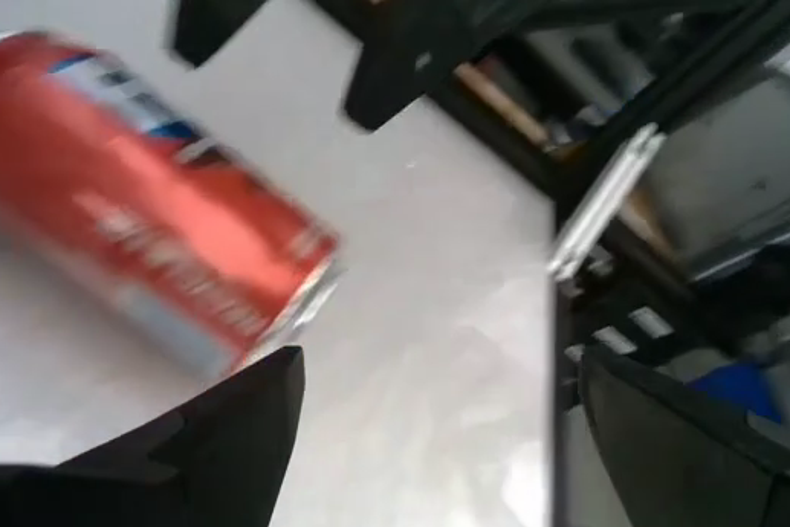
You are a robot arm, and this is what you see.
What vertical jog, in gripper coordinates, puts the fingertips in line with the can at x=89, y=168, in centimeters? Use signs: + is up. 3.8
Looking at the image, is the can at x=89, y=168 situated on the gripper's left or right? left
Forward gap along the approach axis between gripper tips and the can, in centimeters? 3.9
